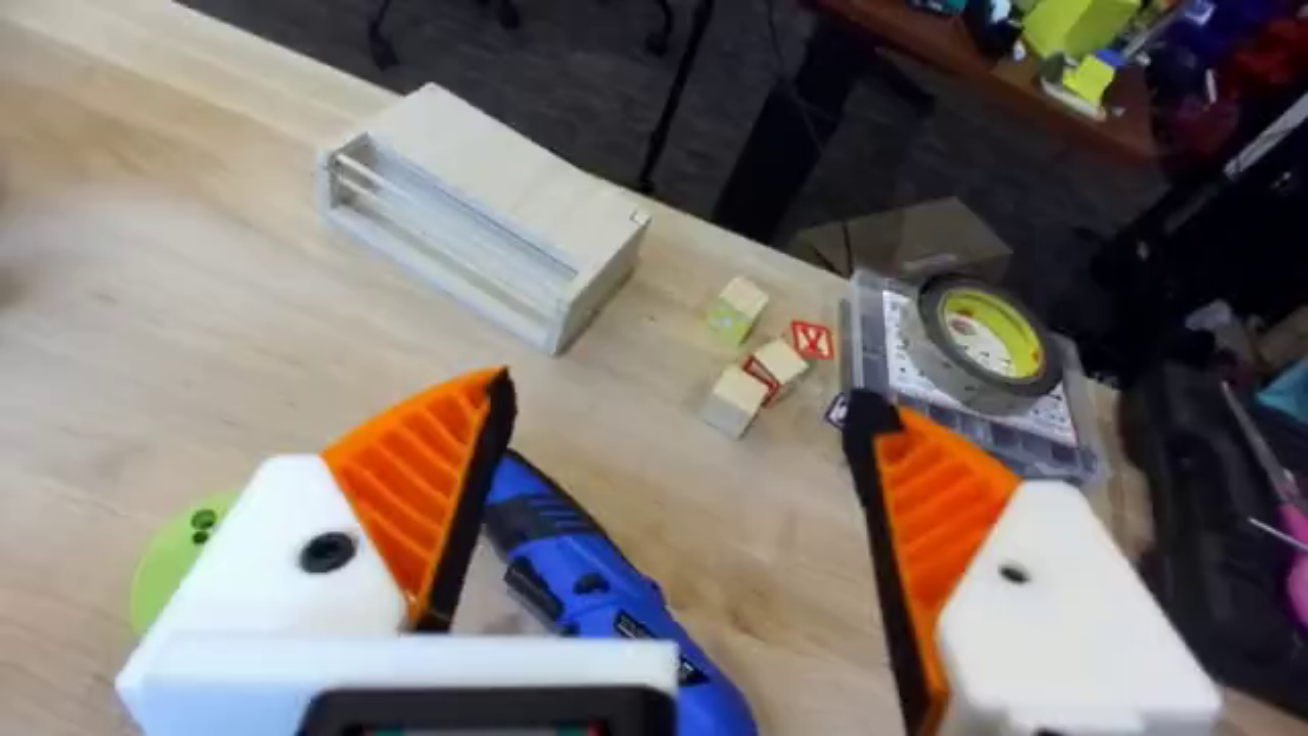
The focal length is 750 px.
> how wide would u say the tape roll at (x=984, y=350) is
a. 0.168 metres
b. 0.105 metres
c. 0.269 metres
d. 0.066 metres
b
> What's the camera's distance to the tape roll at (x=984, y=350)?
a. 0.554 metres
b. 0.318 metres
a
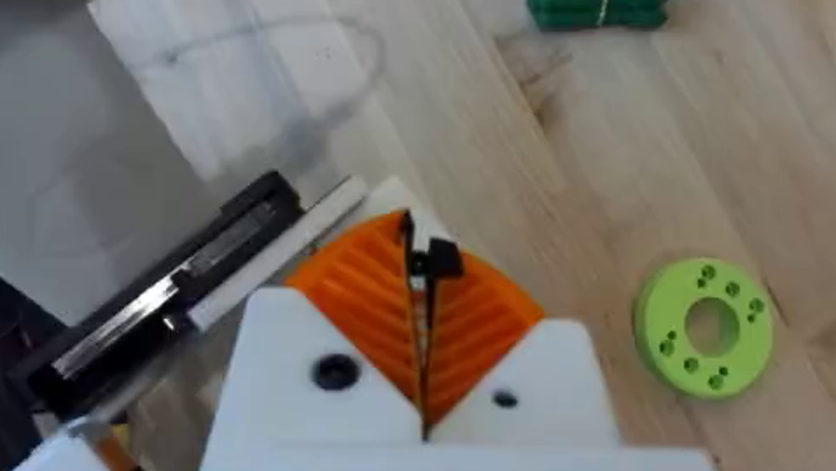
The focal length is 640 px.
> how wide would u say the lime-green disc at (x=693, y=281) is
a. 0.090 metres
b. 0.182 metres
a
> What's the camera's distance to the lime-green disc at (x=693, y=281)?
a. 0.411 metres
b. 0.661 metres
a
